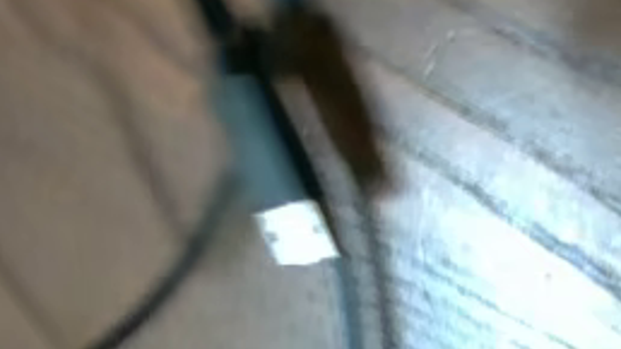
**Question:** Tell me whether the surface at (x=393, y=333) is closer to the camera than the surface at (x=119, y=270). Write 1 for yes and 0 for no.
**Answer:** 1

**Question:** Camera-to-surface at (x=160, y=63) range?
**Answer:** 18.9 cm

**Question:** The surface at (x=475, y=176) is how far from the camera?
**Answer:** 15.0 cm

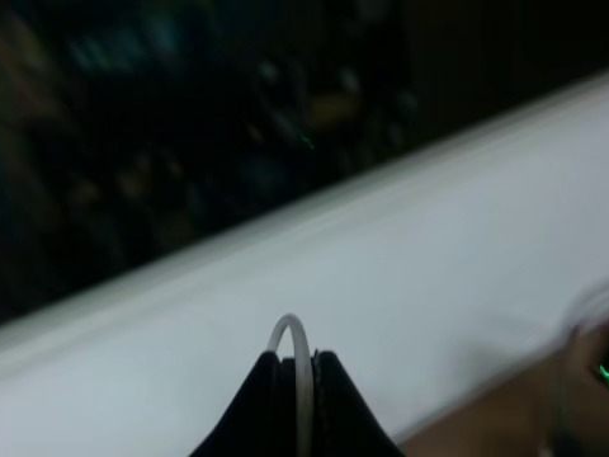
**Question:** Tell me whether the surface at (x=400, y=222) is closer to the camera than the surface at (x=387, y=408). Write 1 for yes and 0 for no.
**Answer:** 1

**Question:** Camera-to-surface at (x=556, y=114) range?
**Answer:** 53.8 cm

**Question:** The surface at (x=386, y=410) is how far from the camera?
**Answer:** 58.3 cm

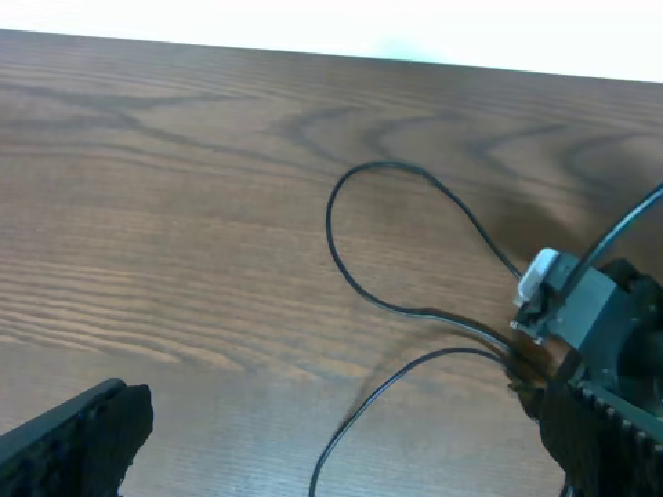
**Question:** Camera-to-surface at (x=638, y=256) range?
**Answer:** 42.5 cm

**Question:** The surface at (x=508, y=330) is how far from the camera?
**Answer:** 41.3 cm

